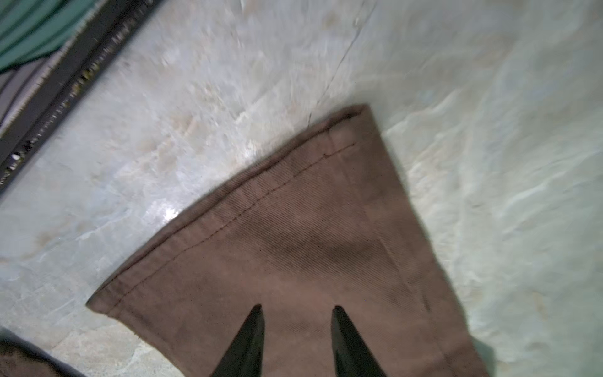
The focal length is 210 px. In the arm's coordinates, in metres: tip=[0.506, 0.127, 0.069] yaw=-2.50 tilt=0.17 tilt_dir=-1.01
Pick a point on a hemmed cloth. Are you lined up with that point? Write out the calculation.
Hemmed cloth: pixel (310, 228)
Going straight down, the gripper lands at: (293, 251)
Offset right in the picture ≈ 0.011 m
Offset up in the picture ≈ 0.016 m
Picture right, in the arm's axes = (cos(yaw), sin(yaw)) = (cos(-2.50), sin(-2.50)) = (-0.801, -0.598)
Picture up, in the arm's axes = (-sin(yaw), cos(yaw)) = (0.598, -0.801)
Move = offset right * picture right + offset up * picture up = 0.011 * (-0.801, -0.598) + 0.016 * (0.598, -0.801) = (0.001, -0.019) m
New position = tip + move = (0.506, 0.127) + (0.001, -0.019) = (0.507, 0.108) m
Distance to move = sqrt(0.001^2 + (-0.019)^2) = 0.019 m
Lined up (within 0.02 m)? 0.019 < 0.02, so yes
